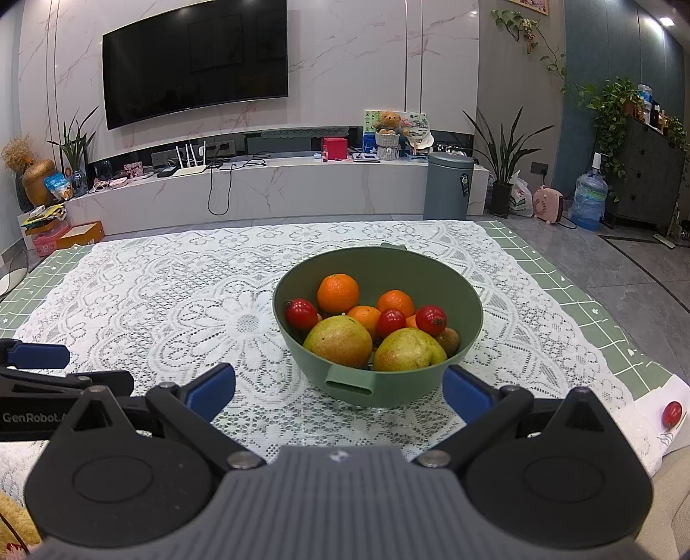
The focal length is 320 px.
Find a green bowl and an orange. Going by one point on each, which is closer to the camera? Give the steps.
Green bowl: at (379, 269), depth ≈ 38.8 cm
Orange: at (339, 292), depth ≈ 34.7 cm
Depths: 34.7 < 38.8
Closer: orange
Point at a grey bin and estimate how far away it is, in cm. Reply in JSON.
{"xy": [449, 175], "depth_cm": 153.3}
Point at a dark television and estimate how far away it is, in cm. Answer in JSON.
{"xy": [216, 51], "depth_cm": 138.6}
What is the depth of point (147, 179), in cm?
168.7
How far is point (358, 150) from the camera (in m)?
1.91
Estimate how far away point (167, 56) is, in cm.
134.5
